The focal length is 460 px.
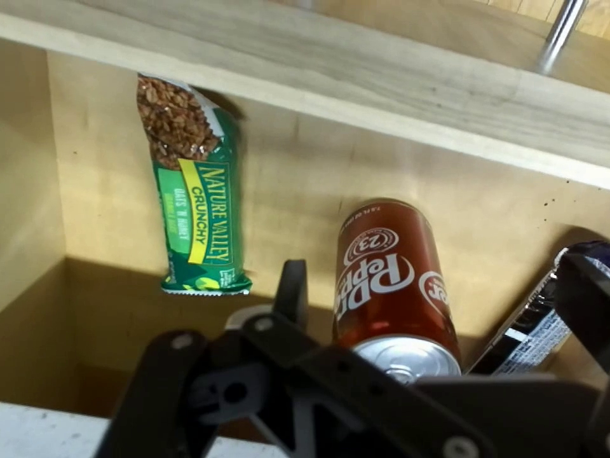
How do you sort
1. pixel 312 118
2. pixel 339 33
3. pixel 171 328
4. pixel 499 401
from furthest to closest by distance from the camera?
pixel 171 328
pixel 312 118
pixel 339 33
pixel 499 401

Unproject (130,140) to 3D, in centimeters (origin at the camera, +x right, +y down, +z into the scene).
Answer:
(-9.3, -4.8, 25.9)

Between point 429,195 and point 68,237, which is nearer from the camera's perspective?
point 429,195

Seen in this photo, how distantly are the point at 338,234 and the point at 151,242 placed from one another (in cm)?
11.6

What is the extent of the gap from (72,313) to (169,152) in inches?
6.64

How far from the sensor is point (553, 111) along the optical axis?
0.121 meters

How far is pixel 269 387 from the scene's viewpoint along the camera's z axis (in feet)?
0.361

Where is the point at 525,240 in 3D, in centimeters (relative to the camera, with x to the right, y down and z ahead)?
(13.3, 0.7, 27.0)

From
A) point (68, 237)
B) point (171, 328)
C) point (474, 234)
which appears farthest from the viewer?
point (171, 328)

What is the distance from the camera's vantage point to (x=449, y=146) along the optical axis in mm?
132

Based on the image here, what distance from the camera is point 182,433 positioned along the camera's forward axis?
89 mm

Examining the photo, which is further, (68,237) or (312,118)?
(68,237)

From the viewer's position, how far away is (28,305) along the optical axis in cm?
27.7

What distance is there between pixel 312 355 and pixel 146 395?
32 mm

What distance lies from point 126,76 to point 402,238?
0.160m

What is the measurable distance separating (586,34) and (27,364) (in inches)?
14.16

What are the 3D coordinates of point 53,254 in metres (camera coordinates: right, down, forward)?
(-0.149, 0.015, 0.291)

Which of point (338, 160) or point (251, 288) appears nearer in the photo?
point (338, 160)

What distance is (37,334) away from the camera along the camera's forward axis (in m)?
0.295

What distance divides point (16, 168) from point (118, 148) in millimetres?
48

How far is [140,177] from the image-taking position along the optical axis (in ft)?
0.891

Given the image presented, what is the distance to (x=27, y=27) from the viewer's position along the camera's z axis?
123mm

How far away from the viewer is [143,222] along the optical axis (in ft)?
0.949
